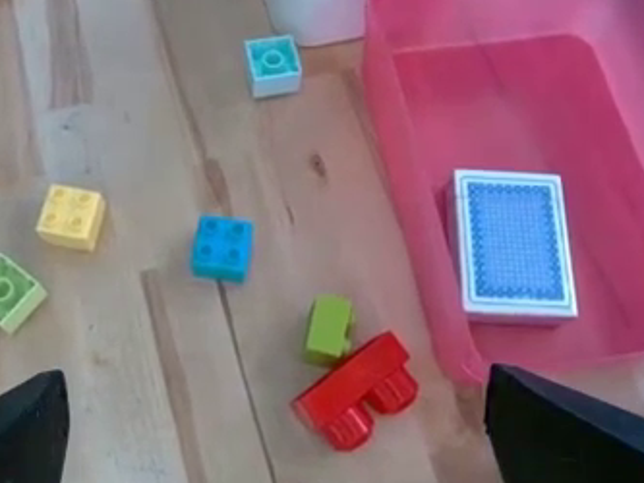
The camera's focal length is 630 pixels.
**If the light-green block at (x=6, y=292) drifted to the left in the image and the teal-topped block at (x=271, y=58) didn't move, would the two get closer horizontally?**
No

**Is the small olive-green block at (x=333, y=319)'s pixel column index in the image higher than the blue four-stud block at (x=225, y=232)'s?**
Yes

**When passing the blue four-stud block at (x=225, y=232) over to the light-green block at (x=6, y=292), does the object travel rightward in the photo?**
No

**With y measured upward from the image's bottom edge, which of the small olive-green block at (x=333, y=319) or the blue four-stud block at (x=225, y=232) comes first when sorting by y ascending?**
The small olive-green block

